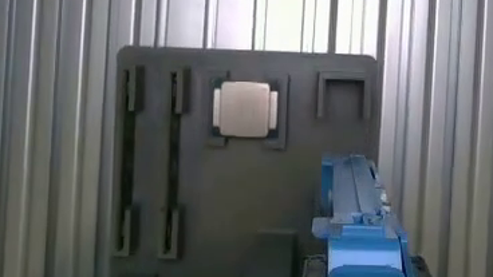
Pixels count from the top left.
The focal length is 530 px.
<question>Estimate the small square silver chip's real width, not how big it looks in the image. (in centimeters) Digits only.</question>
<answer>5.1</answer>
<question>In the actual world, the small square silver chip at (245, 110) is how far from the grey fixture at (241, 181)? (in centimeters) Digits only.</question>
<answer>5.8</answer>
